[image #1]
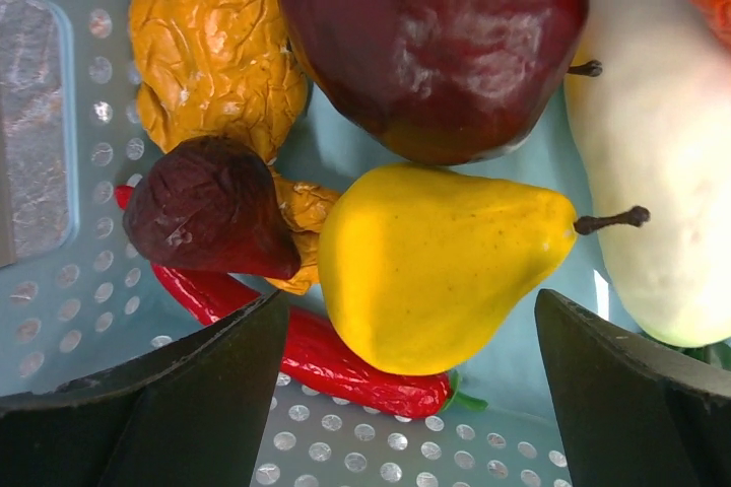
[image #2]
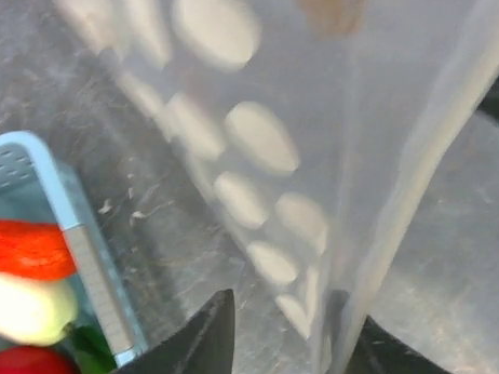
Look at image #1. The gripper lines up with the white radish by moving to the right.
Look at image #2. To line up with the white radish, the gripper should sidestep left.
